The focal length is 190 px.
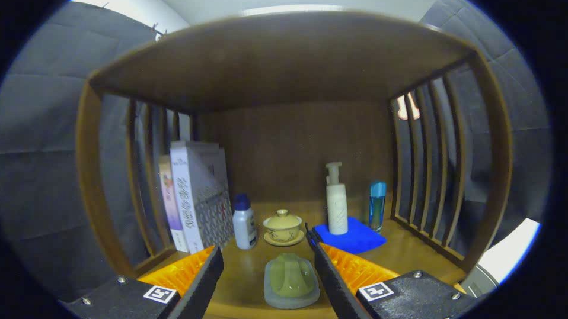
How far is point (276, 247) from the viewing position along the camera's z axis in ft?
1.21

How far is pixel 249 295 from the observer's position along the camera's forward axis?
210mm

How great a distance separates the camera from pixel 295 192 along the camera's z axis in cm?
47.5

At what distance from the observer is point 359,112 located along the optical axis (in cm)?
46.1

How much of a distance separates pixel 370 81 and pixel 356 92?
0.07 metres

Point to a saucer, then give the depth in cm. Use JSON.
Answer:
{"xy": [289, 243], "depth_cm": 36.3}

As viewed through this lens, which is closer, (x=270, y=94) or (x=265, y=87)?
(x=265, y=87)

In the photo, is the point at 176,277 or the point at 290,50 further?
the point at 290,50

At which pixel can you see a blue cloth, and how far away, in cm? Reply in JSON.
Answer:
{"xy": [351, 236], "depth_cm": 35.8}

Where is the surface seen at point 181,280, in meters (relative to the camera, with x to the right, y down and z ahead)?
(-0.057, 0.080, 0.078)

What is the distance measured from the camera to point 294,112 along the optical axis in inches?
18.51

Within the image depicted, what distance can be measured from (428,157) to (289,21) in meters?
0.34

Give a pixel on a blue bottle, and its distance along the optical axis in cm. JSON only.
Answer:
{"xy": [377, 205], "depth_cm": 37.1}

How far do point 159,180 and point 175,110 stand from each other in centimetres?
19.4

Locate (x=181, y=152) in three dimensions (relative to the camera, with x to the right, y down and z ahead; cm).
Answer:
(-15.9, -1.4, 27.3)

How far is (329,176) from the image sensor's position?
1.360 feet

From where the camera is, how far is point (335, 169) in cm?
40.4

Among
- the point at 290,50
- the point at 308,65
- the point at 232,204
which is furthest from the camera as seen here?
the point at 232,204

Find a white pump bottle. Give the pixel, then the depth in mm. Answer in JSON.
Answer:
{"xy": [337, 199], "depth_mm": 388}

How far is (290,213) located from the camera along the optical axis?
1.558 feet

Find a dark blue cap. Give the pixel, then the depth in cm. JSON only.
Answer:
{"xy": [242, 202], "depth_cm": 35.6}

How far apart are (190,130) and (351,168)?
433mm
